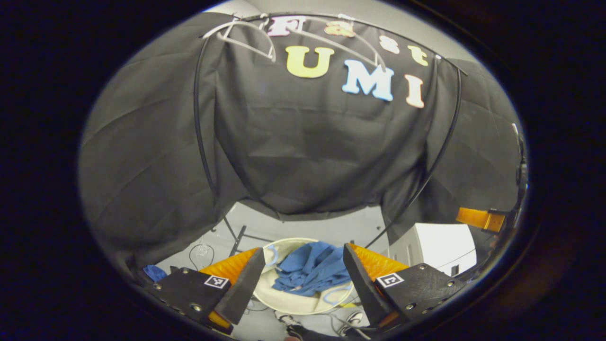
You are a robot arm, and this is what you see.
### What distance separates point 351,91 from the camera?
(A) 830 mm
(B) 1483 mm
A

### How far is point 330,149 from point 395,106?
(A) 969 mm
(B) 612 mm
B

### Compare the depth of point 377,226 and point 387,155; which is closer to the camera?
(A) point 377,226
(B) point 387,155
B

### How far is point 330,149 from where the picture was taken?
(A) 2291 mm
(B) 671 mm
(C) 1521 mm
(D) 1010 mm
D

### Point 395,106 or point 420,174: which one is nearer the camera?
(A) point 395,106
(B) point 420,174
A

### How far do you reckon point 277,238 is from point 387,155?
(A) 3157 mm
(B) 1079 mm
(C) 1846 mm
B

